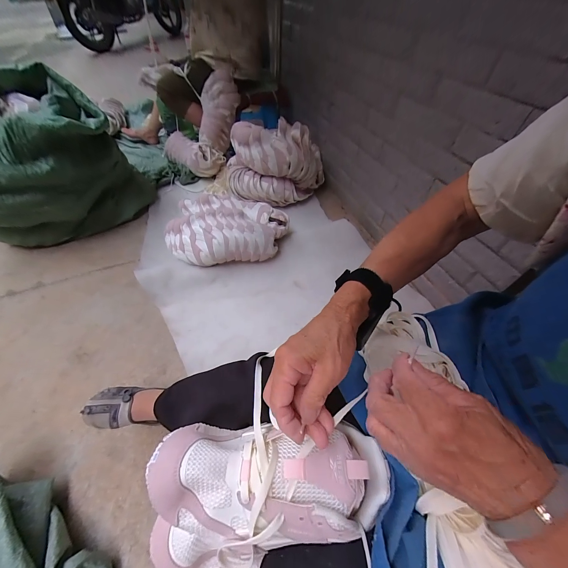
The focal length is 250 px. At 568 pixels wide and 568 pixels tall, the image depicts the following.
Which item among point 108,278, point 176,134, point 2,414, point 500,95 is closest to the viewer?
point 500,95

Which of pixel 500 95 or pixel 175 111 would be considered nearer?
pixel 500 95

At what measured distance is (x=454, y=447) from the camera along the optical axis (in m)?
0.169

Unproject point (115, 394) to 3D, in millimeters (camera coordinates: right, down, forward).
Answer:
(-373, 245, 562)

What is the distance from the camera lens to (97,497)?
0.559 m

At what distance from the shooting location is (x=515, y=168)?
0.760 ft

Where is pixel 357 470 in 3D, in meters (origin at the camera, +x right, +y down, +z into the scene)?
(0.071, 0.180, 0.246)

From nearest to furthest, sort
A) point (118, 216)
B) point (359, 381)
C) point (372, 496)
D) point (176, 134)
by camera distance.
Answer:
point (372, 496) < point (359, 381) < point (118, 216) < point (176, 134)

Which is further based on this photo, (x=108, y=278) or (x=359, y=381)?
(x=108, y=278)

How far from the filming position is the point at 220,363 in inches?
28.25

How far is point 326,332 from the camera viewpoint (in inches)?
9.34

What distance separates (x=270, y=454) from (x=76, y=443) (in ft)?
2.151

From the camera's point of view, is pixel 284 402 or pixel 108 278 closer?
pixel 284 402

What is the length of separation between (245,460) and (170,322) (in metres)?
0.622

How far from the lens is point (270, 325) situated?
78.7 centimetres

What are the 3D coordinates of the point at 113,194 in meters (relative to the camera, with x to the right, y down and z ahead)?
(-0.732, -0.383, 1.092)

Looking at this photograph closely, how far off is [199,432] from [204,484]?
5.1cm

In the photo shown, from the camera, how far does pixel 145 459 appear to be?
1.908ft

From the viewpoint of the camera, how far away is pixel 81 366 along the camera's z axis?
2.444 ft

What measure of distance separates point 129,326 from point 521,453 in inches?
35.48

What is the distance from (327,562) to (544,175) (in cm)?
38.3

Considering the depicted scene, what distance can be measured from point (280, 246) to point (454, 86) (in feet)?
2.159

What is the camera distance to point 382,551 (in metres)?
0.219
